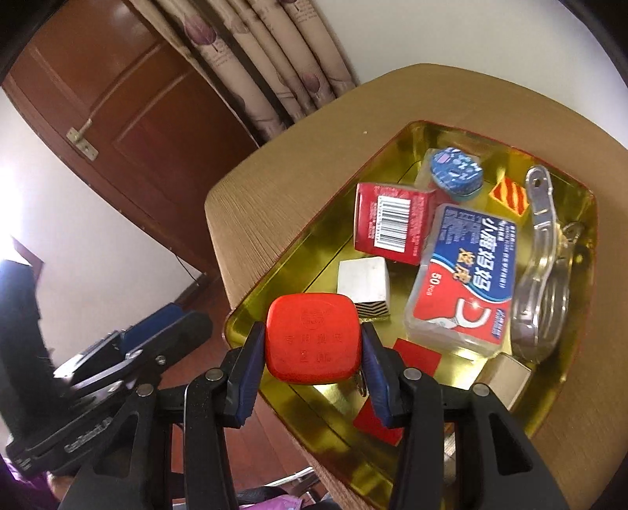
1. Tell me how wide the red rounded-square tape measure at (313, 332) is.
Approximately 0.05 meters.
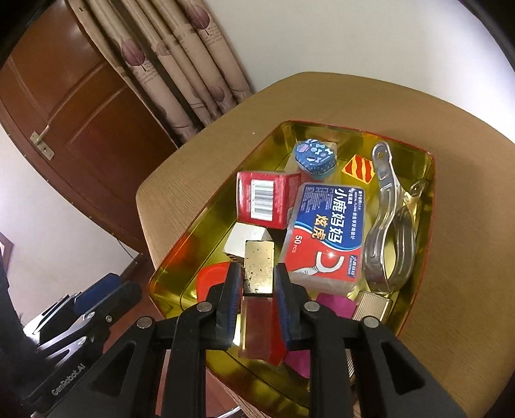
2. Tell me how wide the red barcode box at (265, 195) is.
Approximately 0.06 meters.
